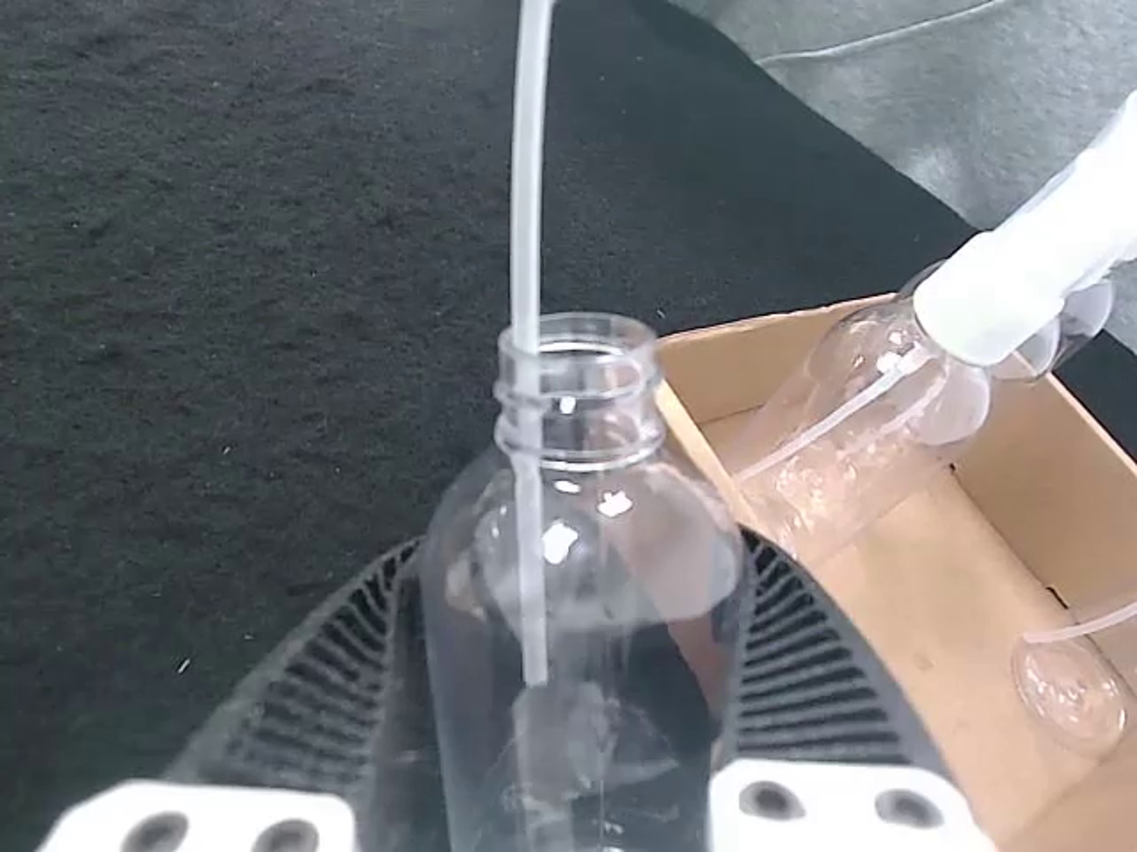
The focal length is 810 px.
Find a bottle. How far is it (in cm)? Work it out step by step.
Location: (587, 758)
Edges: (421, 583), (739, 583)
Size in the image = 739 − 421 = 318 px
Actual size ≈ 4.2 cm
Depth = focal length × actual size / size in the image = 810 × 4.2 / 318 = 10.7 cm
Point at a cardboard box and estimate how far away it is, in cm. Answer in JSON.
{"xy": [1020, 531], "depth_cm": 27.2}
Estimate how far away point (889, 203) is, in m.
0.390
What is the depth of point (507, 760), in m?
0.105
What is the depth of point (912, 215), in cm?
38.9
